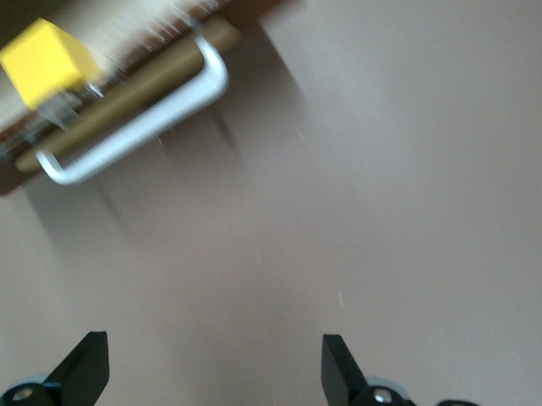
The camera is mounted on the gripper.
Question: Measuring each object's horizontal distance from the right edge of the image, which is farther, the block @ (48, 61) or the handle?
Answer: the block

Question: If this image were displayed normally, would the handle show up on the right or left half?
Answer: left

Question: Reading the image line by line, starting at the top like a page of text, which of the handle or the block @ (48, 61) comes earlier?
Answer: the block

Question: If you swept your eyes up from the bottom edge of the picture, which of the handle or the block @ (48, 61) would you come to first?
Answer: the handle

